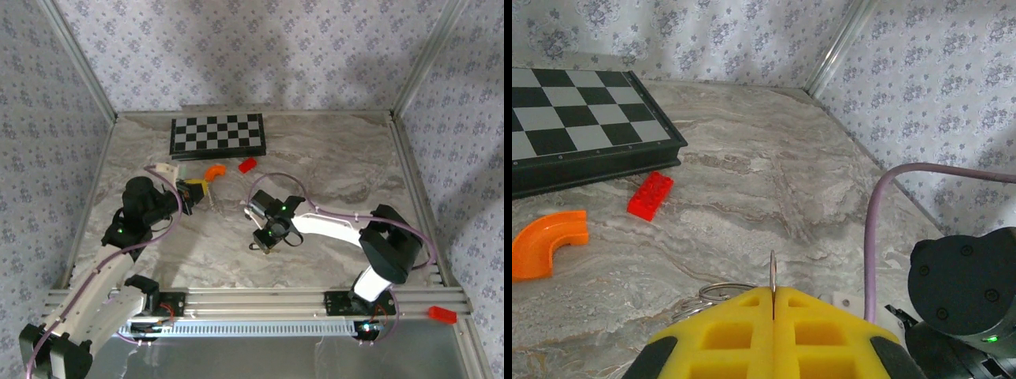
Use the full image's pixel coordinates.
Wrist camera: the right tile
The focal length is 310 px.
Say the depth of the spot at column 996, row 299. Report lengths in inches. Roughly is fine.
6 inches
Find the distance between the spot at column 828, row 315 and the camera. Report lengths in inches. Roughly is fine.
3 inches
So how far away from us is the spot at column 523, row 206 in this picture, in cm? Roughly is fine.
32 centimetres
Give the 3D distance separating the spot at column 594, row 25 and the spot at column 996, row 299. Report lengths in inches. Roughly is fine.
24 inches
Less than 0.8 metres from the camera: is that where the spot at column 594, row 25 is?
yep
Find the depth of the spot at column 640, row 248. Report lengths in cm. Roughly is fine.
35 centimetres
